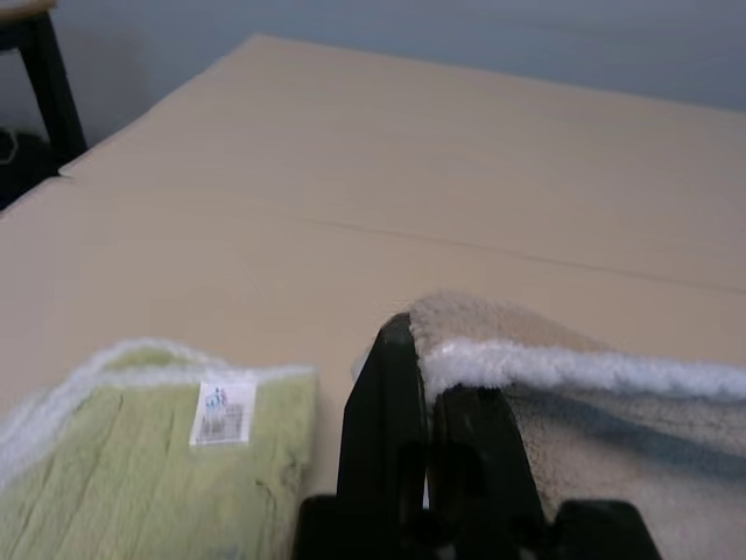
If this photo were rotated a quarter turn clockwise, which part would the towel at (105, 478) end up in, top or bottom?
Answer: top
If the white tag at (226, 403) were slid sideways to the nearer side edge of the photo, which edge would it reach, left or right?
Answer: left
